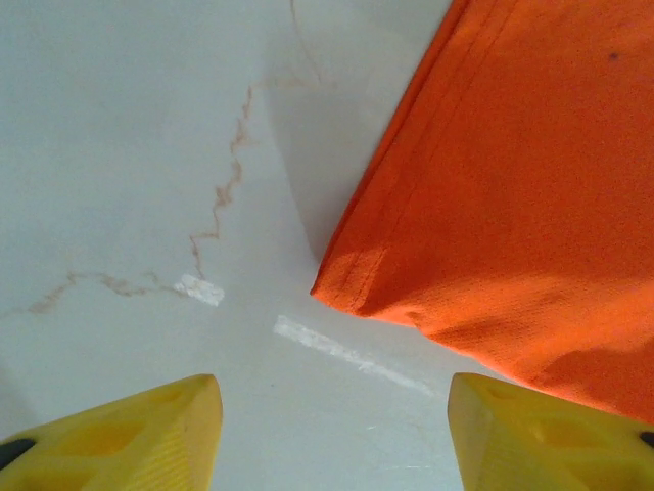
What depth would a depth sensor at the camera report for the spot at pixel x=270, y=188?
15.2 cm
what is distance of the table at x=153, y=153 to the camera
14.8 cm
